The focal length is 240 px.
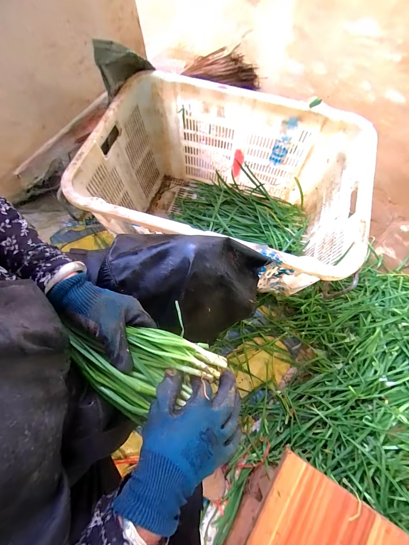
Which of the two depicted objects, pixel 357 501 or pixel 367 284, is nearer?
pixel 357 501

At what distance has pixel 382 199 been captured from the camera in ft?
3.04

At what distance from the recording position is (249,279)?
496 mm

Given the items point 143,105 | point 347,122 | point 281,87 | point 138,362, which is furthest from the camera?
point 281,87

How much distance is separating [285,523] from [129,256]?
530mm

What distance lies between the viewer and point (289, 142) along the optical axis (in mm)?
752

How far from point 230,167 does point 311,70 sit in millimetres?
841

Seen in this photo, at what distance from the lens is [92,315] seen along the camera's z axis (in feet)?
0.96

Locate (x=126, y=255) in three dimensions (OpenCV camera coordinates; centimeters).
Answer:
(-12.8, -2.7, 39.0)

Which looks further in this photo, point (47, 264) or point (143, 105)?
point (143, 105)

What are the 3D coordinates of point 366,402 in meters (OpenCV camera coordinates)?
(0.439, 0.353, 0.642)

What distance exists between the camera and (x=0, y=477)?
0.566ft

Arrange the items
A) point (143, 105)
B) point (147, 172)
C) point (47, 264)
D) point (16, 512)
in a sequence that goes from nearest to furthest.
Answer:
1. point (16, 512)
2. point (47, 264)
3. point (143, 105)
4. point (147, 172)

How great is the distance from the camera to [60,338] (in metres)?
0.25

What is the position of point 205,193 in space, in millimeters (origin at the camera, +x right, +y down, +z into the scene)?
(2, -335, 1001)

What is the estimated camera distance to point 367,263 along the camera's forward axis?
0.88m

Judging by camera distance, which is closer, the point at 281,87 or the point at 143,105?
the point at 143,105

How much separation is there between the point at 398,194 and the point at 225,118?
810 millimetres

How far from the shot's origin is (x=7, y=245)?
284 millimetres

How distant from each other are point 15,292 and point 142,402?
193 millimetres

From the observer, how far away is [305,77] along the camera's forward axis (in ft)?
4.11

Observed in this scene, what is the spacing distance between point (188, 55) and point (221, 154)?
1.09 m

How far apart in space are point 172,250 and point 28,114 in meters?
0.99
